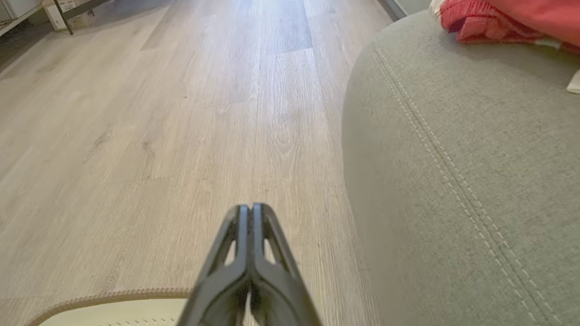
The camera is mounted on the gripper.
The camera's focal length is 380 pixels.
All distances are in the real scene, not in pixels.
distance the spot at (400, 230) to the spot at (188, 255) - 49.9 centimeters
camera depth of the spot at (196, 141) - 100.3 centimeters
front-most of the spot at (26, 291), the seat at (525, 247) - the seat at (525, 247)
